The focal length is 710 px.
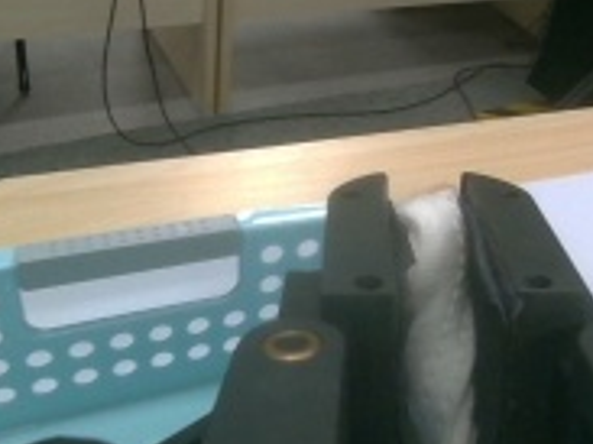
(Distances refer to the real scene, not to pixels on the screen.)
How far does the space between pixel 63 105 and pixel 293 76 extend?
564 millimetres

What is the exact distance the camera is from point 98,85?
5.503 feet

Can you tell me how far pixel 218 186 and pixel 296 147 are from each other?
0.070 m

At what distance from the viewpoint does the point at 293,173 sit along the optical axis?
1.545 ft

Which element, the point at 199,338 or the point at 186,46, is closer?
the point at 199,338

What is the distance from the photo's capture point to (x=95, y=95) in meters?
1.647

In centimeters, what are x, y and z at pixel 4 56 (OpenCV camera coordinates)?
(-69.2, -39.7, 172.5)

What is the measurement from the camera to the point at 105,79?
1659mm

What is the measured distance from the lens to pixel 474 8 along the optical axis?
7.500ft

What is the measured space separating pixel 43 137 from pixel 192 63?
0.365m

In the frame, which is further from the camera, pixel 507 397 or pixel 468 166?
pixel 468 166

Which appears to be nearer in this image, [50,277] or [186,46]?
[50,277]

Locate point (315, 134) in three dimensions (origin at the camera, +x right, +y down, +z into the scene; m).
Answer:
(0.049, -0.205, 1.636)

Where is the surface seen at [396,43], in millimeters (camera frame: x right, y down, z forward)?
(296, -522, 2021)

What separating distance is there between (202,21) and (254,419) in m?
1.499

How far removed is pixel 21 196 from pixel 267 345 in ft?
1.283

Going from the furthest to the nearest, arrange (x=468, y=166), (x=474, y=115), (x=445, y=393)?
1. (x=474, y=115)
2. (x=468, y=166)
3. (x=445, y=393)

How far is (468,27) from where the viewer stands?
2.165 m

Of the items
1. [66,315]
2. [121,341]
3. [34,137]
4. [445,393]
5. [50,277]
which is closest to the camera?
[445,393]

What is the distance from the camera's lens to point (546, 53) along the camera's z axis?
162.6 cm

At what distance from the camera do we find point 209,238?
0.882ft

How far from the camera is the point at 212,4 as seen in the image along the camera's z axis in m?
1.469

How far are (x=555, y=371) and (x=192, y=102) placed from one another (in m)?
1.652
